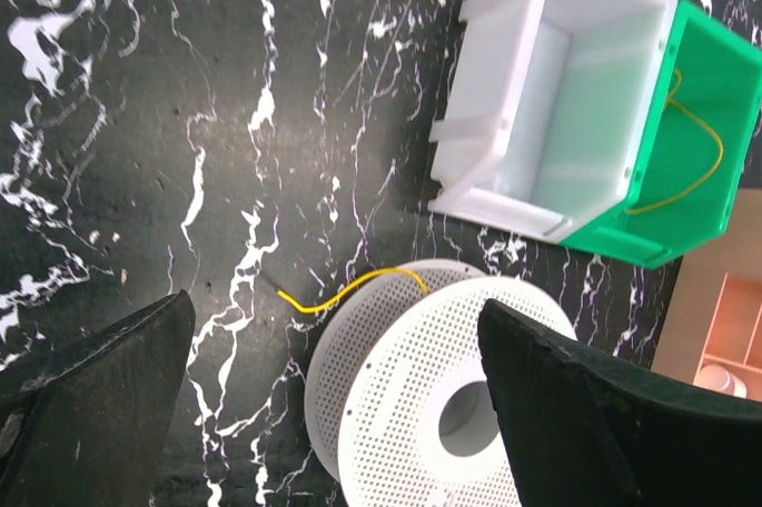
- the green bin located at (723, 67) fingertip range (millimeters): 415
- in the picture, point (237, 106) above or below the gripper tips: above
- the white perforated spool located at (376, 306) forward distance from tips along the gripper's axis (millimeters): 111
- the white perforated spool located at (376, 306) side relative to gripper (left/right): right
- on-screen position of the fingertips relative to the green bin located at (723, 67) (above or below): below
